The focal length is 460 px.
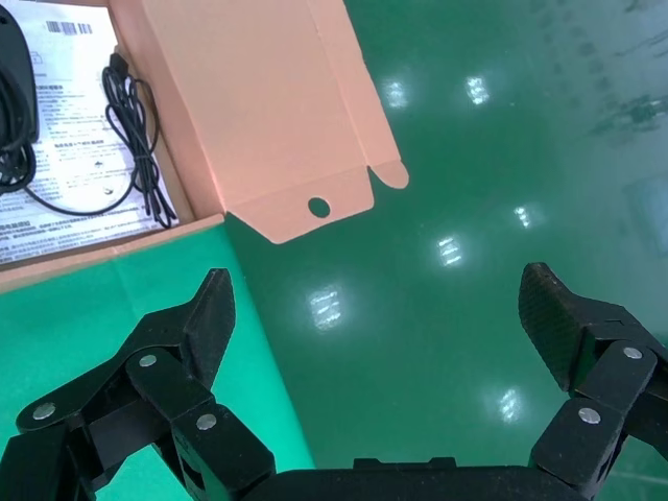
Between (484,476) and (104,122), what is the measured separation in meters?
0.39

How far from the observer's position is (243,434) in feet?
0.26

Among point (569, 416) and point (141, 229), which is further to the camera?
point (141, 229)

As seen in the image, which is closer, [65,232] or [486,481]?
[486,481]

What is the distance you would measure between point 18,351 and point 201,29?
0.930ft

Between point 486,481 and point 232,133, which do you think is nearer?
point 486,481

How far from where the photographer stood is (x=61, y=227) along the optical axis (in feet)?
1.14

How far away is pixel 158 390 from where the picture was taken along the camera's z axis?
0.09m

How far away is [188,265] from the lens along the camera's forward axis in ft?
1.38

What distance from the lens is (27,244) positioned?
33.4 centimetres

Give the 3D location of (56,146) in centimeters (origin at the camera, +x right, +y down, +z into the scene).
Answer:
(-21.2, -7.9, 35.3)

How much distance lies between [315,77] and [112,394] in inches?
15.64

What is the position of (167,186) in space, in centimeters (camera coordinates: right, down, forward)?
(-13.8, -5.3, 38.4)

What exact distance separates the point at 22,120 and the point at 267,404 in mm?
299

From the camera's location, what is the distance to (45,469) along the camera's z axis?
7.6 centimetres

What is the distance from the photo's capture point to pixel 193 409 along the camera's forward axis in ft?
0.28

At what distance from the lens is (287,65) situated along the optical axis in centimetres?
42.3

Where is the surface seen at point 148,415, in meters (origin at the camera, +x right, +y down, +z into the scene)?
(-0.041, 0.037, 0.101)

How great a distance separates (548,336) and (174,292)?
346 millimetres

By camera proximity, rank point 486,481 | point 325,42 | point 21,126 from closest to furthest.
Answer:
point 486,481 < point 21,126 < point 325,42

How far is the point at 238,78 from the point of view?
0.39 metres

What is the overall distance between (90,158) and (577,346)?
0.37 meters

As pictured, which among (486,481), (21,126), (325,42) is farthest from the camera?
(325,42)
